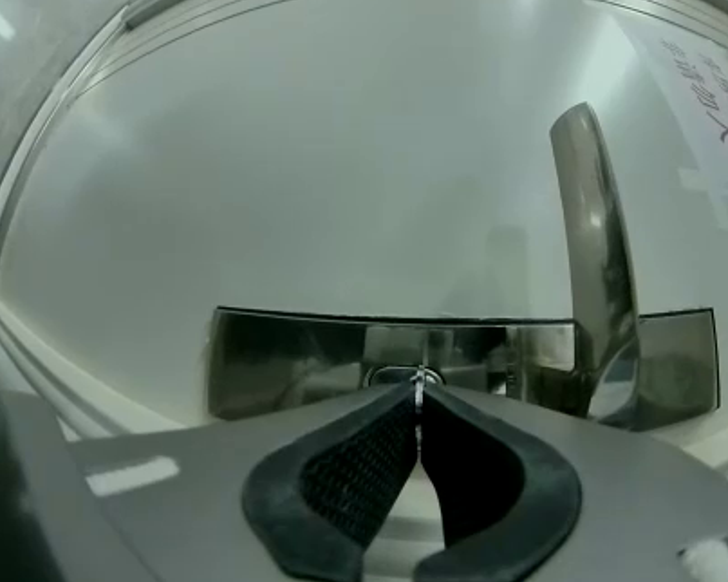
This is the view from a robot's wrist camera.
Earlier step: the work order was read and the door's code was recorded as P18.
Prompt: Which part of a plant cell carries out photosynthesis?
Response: The chloroplast

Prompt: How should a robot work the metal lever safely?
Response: Grip the lever firmly near its free end and turn it slowly, without forcing it if it resists.

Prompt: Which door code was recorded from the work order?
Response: The code was P18.

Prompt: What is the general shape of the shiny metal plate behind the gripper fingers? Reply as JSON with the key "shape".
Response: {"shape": "long rectangle"}

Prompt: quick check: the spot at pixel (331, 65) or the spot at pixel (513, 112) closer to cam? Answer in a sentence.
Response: That's the spot at pixel (513, 112).

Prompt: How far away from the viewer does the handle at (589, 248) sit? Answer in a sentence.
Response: It's roughly 0.080 m from the lens.

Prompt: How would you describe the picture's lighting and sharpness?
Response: The lighting is dim with a greenish-grey cast and some glare, and the image is a bit soft.

